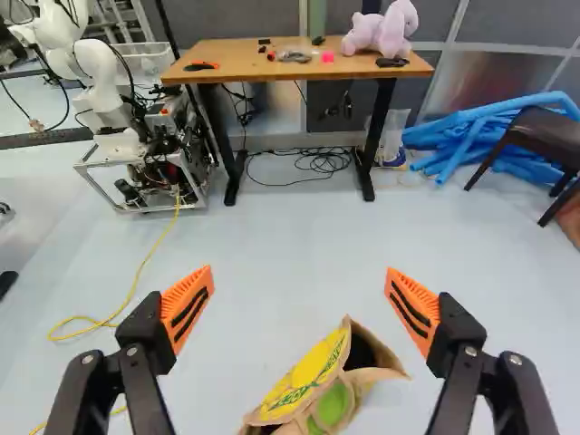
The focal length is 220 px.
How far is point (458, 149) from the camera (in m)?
1.425
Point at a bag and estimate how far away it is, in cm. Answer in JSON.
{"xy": [314, 401], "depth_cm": 56.4}
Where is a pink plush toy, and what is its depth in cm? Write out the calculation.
Position in the image: (375, 32)
Endpoints: (353, 26), (415, 30)
Size in pixels = sqrt((415 - 353)^2 + (30 - 26)^2) = 62 px
Physical size: about 26.0 cm
Depth = focal length * physical size / size in pixels = 220 * 26.0 / 62 = 92.3 cm
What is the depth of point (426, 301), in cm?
13.9
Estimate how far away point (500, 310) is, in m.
0.947
